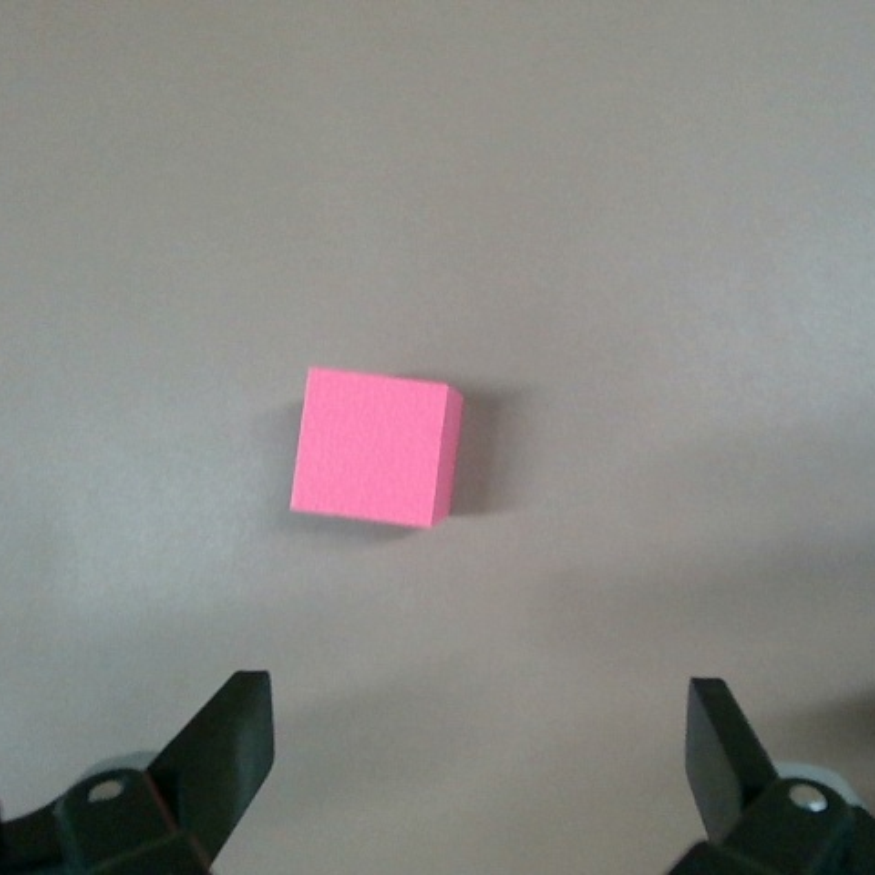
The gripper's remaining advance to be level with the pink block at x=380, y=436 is 136 millimeters.
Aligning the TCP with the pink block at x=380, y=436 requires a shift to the left.
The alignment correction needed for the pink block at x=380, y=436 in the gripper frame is 50 millimeters left and 54 millimeters up.
